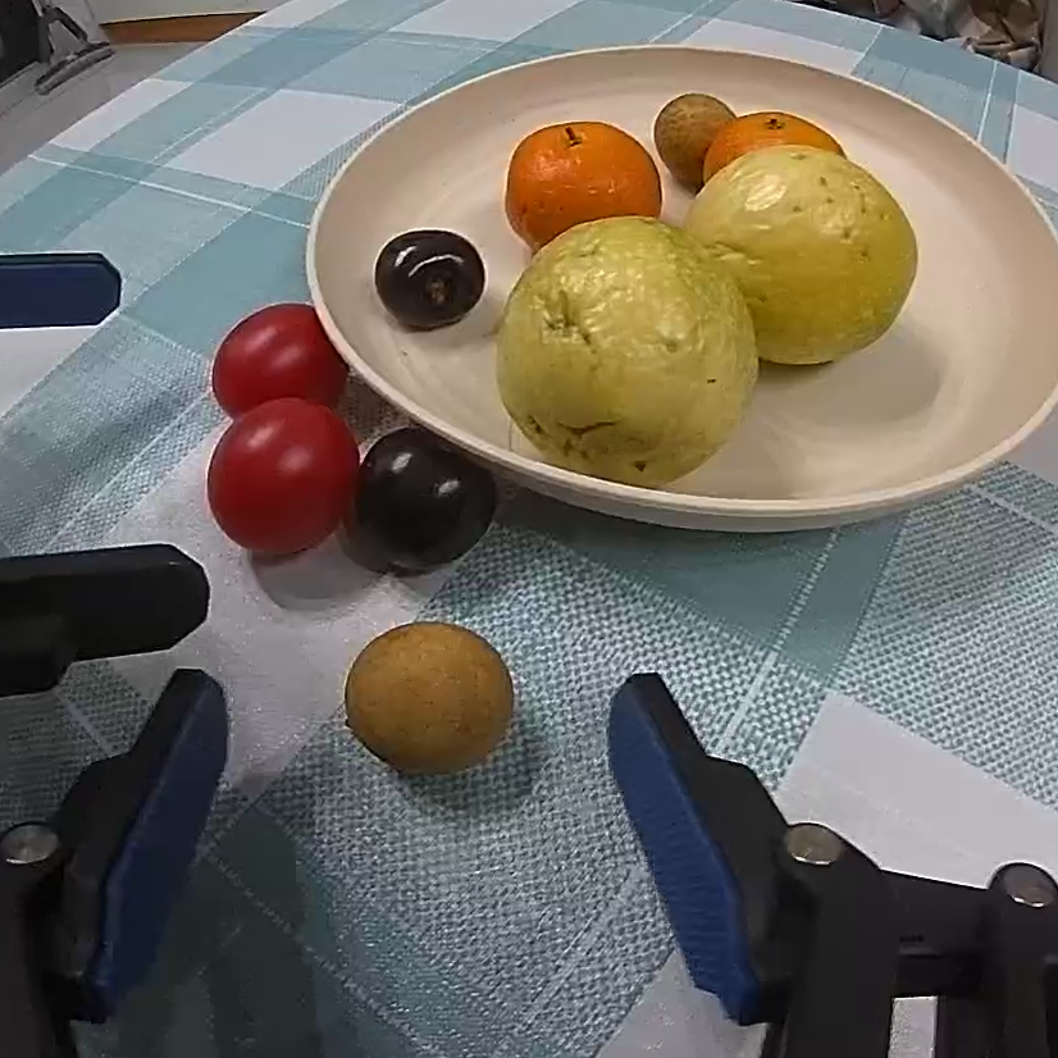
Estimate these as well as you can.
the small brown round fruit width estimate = 2.6 cm.
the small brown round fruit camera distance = 11.3 cm.
